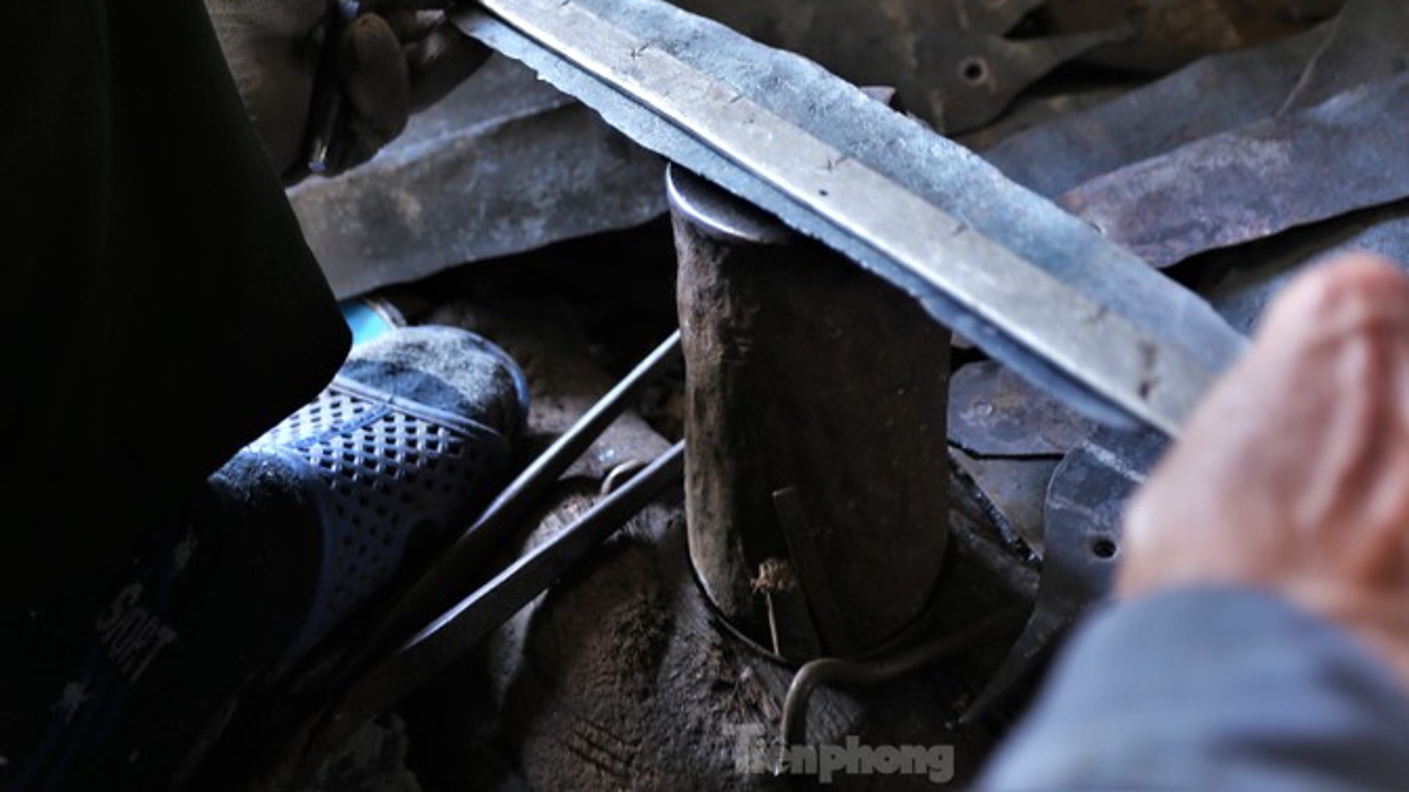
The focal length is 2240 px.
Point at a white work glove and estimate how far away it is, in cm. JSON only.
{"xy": [298, 9], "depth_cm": 92.6}
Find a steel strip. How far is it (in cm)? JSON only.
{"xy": [871, 208], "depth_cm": 77.4}
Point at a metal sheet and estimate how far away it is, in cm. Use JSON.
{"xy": [866, 191], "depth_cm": 78.4}
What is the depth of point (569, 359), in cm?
117.0
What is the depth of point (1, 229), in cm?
78.3
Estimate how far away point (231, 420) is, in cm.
88.5
